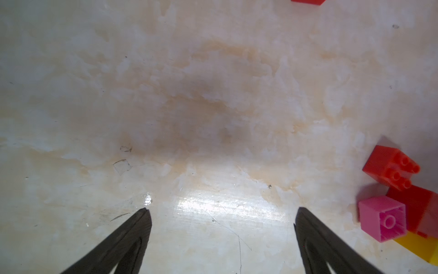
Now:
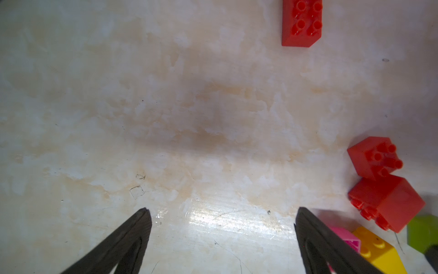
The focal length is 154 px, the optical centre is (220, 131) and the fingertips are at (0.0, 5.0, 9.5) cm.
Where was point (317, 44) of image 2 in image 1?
[328, 2]
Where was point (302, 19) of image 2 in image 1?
out of view
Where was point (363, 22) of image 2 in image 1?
out of view
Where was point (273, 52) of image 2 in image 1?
[281, 8]
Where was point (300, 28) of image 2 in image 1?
out of view
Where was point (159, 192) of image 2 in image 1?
[148, 167]
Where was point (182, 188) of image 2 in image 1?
[176, 162]
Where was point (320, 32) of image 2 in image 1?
out of view
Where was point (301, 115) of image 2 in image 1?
[308, 83]
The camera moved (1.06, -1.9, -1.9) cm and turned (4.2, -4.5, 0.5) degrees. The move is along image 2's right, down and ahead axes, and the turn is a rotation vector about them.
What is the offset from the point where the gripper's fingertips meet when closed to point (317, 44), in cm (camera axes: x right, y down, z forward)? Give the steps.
Match in image 1: (328, 2)
Lens distortion: small
Without the rotation = (328, 2) rotated by (-4.2, 4.5, -0.5) degrees = (339, 12)
Disparity in y = 12 - 44 = -32 px
Pixels from centre = 12 - 131 = -119 px
Depth = (focal length * move down - pixels from centre * move ahead) / disparity = (154 * (-1.9) - (-119) * (-1.9)) / (-32) = (-292.6 - 226.1) / (-32) = -518.7 / (-32) = 16.2 cm
Right of the camera ~ 10.2 cm
Down from the camera ~ -8.6 cm
From the fingertips = (right, down, depth) - fingertips = (10.2, -8.6, 16.2) - (0.0, 5.0, 9.5) = (10.2, -13.6, 6.7) cm
Would closing now pinch that exact spot? no
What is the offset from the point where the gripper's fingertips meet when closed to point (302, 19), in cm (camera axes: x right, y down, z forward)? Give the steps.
Match in image 1: out of view, so can't triangulate
Depth ~ 14.6 cm
Right of the camera ~ 7.8 cm
Down from the camera ~ -9.9 cm
From the fingertips = (right, down, depth) - fingertips = (7.8, -9.9, 14.6) - (0.0, 5.0, 9.5) = (7.8, -14.9, 5.1) cm
Would closing now pinch that exact spot? no
